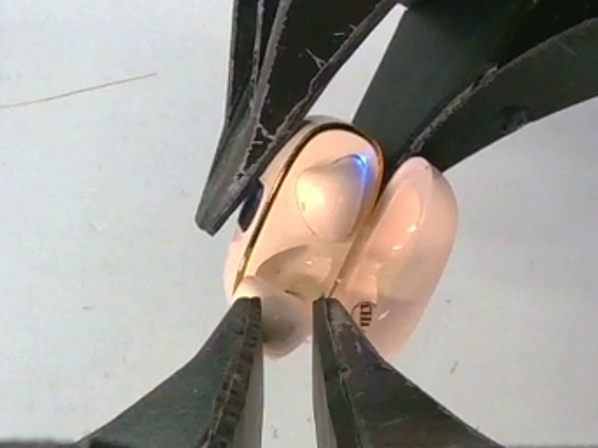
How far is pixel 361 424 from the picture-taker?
0.08m

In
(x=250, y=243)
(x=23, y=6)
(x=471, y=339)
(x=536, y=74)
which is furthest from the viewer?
(x=471, y=339)

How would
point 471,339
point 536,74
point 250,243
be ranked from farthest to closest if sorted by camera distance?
1. point 471,339
2. point 250,243
3. point 536,74

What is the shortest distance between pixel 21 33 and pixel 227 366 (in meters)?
0.28

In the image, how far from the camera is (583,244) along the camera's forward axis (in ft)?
1.38

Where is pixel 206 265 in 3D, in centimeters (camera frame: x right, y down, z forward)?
(-4.5, 2.0, 36.4)

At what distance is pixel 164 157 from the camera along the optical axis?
1.170ft

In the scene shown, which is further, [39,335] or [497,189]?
[497,189]

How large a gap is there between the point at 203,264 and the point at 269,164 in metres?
0.19

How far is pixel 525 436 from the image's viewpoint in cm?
41.8

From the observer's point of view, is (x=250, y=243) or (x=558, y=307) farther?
(x=558, y=307)

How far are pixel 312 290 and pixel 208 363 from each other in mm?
61

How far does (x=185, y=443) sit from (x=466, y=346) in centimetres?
34.5

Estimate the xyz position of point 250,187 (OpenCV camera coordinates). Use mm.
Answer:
(-12, -9, 184)

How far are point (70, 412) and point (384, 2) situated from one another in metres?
0.28

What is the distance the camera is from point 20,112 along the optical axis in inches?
13.32

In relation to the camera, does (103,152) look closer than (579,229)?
Yes

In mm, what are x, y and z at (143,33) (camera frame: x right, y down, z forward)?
(-73, -89, 351)

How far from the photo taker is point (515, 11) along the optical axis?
151 millimetres

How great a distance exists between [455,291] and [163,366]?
0.16 meters

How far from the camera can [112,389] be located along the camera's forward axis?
0.35 metres

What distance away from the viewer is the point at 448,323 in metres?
0.40

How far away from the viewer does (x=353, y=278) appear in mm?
162
